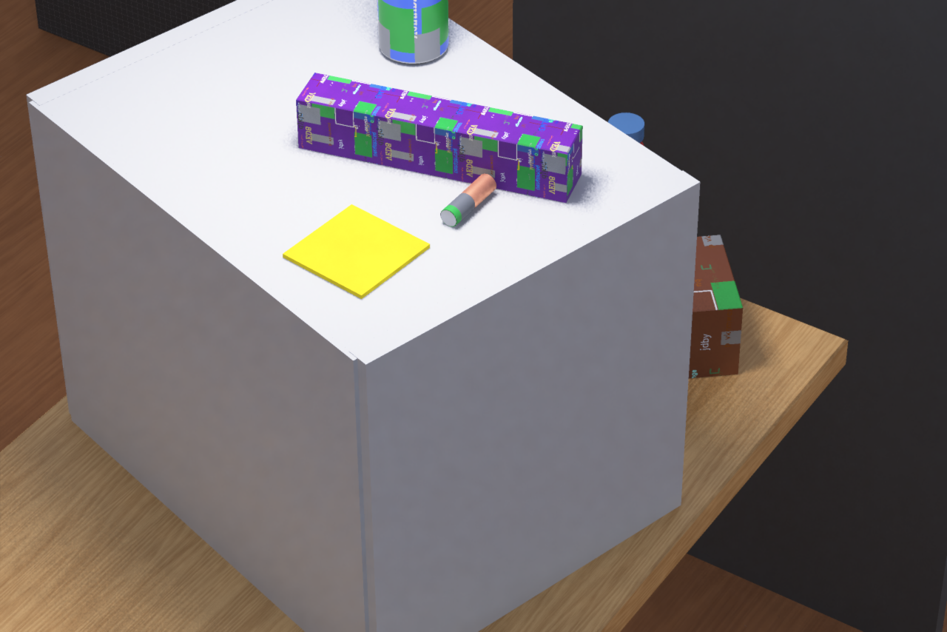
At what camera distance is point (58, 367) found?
326.3 centimetres

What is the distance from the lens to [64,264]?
2097 mm

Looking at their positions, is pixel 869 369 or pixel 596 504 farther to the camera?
pixel 869 369

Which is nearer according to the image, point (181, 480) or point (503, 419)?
point (503, 419)

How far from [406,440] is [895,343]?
92.9 cm

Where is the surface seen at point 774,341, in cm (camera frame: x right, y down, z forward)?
(25.3, 2.1, 229.4)

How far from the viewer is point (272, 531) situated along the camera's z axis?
2008 millimetres

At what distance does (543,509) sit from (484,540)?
0.187ft

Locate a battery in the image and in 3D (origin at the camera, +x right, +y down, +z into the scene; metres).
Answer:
(467, 200), at (-0.004, -0.081, 1.904)

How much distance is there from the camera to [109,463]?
218.3 centimetres

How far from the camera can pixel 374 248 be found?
187.8 centimetres

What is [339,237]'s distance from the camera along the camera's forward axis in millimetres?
1888

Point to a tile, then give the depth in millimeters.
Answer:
[356,251], 1876 millimeters

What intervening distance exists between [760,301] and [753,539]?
326 mm

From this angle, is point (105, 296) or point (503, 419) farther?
point (105, 296)

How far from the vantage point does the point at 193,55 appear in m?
2.066

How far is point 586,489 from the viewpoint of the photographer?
2.041 m

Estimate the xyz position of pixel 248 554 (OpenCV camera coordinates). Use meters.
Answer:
(-0.169, 0.180, 2.060)

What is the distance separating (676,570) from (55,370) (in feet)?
2.616
